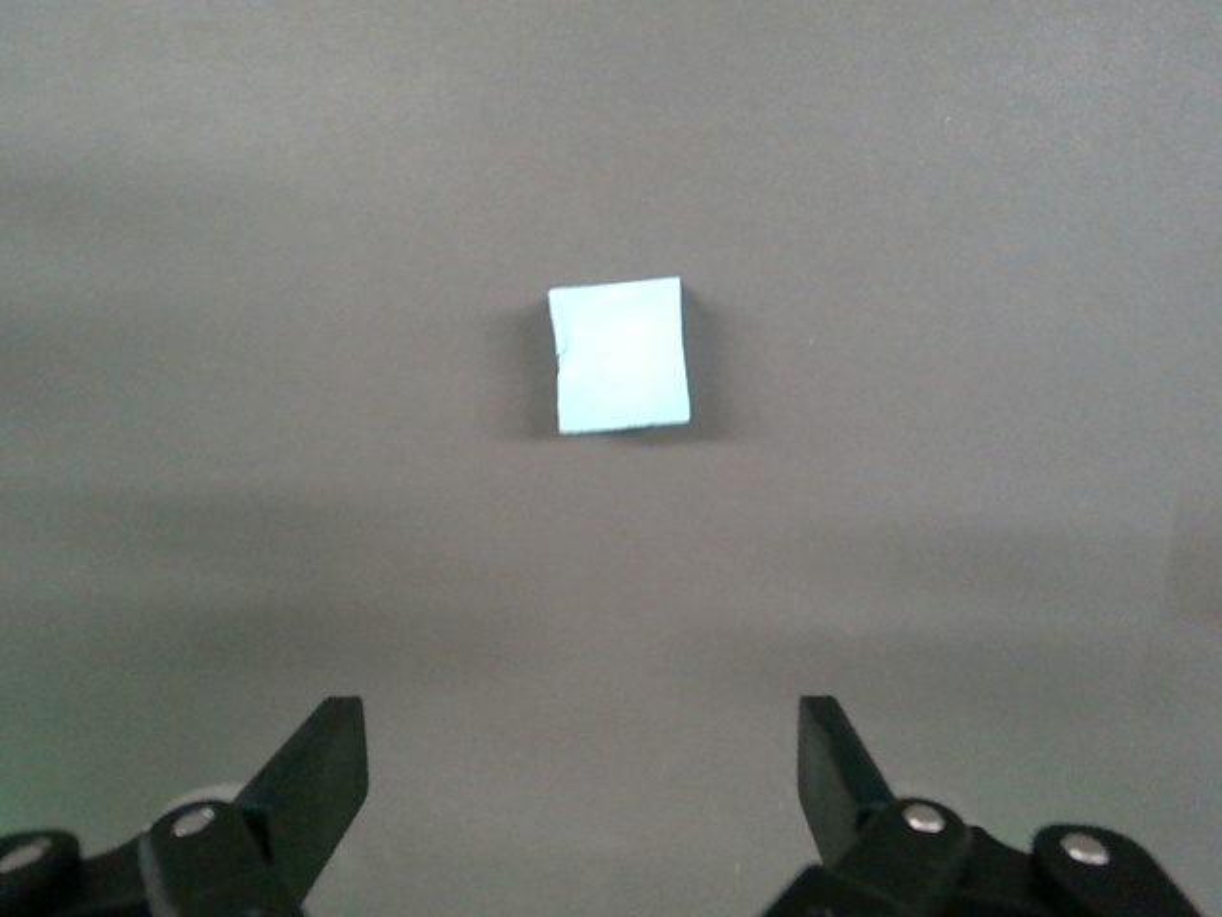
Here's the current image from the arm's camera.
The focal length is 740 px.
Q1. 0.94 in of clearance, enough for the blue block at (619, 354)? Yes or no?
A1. no

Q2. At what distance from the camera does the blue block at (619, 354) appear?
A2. 0.341 m

